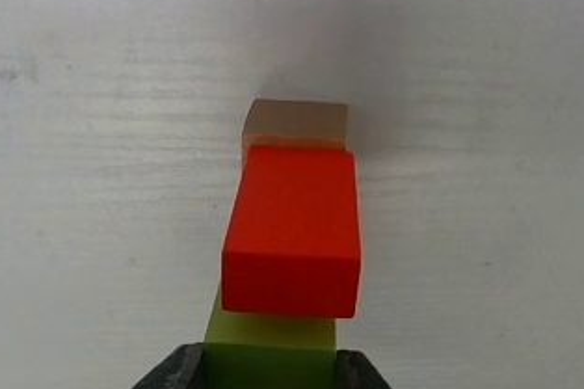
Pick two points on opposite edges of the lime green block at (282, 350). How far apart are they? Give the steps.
True size: about 2.4 cm
Edge pixels: (205, 344), (333, 355)
Size in pixels = sqrt((333 - 205)^2 + (355 - 344)^2) = 128 px
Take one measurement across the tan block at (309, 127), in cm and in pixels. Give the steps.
True size: about 2.4 cm
Edge pixels: (244, 127), (346, 127)
Size in pixels = 346 - 244 = 102 px
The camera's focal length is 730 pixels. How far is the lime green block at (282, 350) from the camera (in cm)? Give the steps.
Distance from the camera = focal length * true size / size in pixels = 730 * 2.4 / 128 = 13.7 cm
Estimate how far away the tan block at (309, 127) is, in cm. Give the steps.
Distance from the camera = focal length * true size / size in pixels = 730 * 2.4 / 102 = 17.2 cm
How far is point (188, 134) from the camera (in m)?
0.19
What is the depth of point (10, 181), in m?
0.20
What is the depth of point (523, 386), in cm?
23.2
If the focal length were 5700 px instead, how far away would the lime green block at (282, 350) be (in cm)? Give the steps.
Distance from the camera = focal length * true size / size in pixels = 5700 * 2.4 / 128 = 106.9 cm
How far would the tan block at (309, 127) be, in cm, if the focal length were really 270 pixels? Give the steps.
Distance from the camera = focal length * true size / size in pixels = 270 * 2.4 / 102 = 6.4 cm
